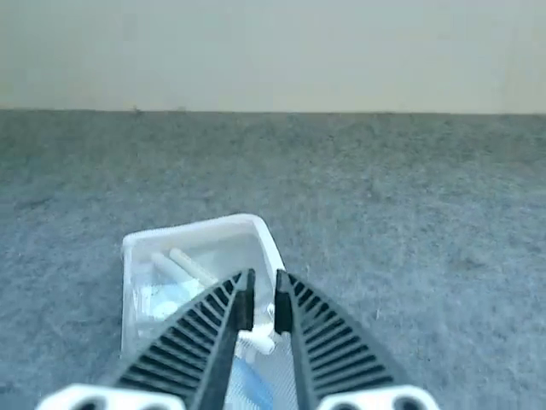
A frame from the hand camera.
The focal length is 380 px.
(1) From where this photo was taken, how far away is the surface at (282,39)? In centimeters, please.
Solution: 45.1 centimeters
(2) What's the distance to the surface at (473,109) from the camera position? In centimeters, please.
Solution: 49.0 centimeters
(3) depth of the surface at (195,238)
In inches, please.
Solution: 13.5 inches
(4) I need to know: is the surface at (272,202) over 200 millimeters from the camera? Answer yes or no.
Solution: yes
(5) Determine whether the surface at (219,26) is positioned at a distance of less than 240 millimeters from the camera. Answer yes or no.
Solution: no
